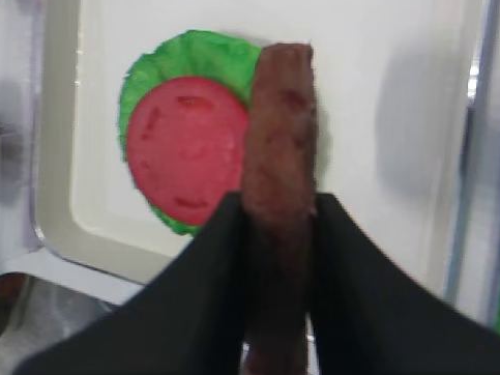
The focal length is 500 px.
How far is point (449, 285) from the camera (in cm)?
26.9
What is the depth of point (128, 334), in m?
0.063
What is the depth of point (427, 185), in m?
0.270
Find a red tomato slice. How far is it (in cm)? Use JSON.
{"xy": [188, 124], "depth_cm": 27.7}
